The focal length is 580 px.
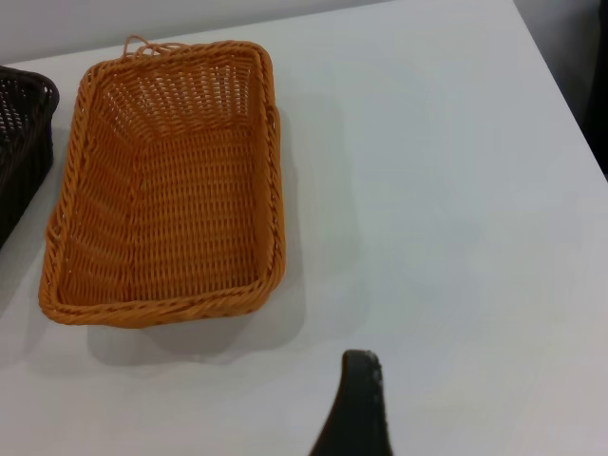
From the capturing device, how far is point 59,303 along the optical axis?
1.514 ft

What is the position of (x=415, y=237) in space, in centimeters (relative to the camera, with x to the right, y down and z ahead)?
(11.2, 0.4, 55.6)

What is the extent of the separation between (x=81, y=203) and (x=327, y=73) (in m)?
0.325

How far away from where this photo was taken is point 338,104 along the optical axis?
665mm

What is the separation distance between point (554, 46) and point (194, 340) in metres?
0.708

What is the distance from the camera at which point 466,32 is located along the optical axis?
2.317 ft

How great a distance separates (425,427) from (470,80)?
1.305 ft

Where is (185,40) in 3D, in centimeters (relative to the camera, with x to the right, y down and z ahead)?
(-14.9, -25.4, 76.4)

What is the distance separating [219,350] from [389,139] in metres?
0.290

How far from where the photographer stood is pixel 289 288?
0.541m

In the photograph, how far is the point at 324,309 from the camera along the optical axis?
0.524 metres

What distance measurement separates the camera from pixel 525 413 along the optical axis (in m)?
0.455

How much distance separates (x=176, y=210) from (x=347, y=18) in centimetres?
34.7

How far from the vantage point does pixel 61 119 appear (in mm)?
713

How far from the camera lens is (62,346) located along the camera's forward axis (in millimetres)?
534

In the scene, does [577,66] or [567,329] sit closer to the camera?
[567,329]

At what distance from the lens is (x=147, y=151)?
656mm

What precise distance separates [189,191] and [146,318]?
0.202 metres

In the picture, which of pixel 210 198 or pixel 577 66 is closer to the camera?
pixel 210 198

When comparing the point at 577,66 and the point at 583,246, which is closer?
the point at 583,246

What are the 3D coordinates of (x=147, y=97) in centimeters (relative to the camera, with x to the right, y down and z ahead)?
(-16.9, -15.2, 65.1)
